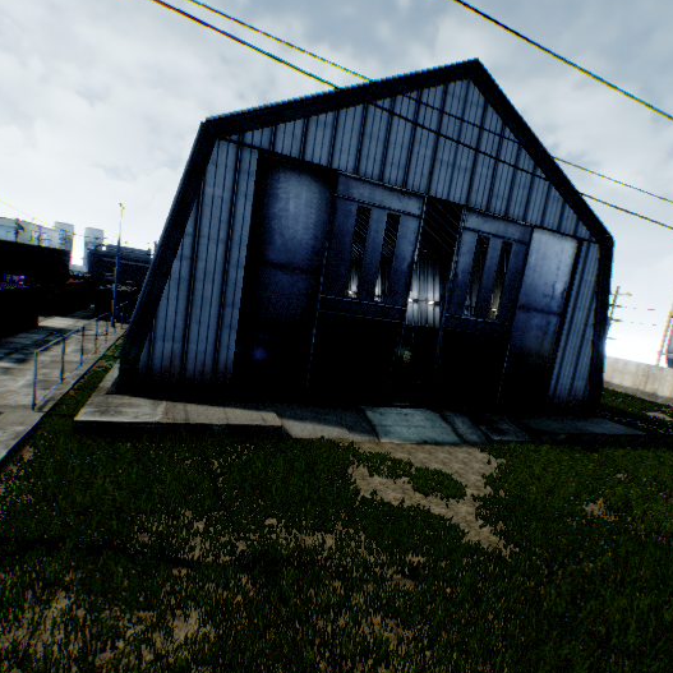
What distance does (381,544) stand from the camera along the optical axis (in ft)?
31.9

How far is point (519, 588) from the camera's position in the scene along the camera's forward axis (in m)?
8.43

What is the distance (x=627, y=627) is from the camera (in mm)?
7915

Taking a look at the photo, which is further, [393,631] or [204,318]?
[204,318]

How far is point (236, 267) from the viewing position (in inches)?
689

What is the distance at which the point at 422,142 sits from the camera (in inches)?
770

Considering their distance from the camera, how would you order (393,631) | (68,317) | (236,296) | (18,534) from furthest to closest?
(68,317)
(236,296)
(18,534)
(393,631)

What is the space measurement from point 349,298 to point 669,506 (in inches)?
571

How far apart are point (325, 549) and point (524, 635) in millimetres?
4242

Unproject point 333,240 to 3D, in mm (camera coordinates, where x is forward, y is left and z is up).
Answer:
(18625, 112, 4309)

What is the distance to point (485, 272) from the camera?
21736mm

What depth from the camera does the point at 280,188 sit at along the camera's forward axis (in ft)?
59.5

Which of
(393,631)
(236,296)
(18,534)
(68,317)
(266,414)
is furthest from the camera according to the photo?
(68,317)

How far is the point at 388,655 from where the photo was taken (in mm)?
6500

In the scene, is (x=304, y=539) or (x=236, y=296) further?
(x=236, y=296)

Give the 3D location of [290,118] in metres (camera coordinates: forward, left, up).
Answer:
(17.38, 1.91, 9.06)

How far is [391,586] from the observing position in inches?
314

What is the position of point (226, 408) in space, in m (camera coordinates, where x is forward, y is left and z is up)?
(16.64, 4.48, -2.93)

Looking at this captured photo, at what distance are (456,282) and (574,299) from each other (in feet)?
28.4

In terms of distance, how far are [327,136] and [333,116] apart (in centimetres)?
85

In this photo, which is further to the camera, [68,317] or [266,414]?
[68,317]

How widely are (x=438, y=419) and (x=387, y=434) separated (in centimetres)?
371

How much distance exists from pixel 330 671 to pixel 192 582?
10.3 ft
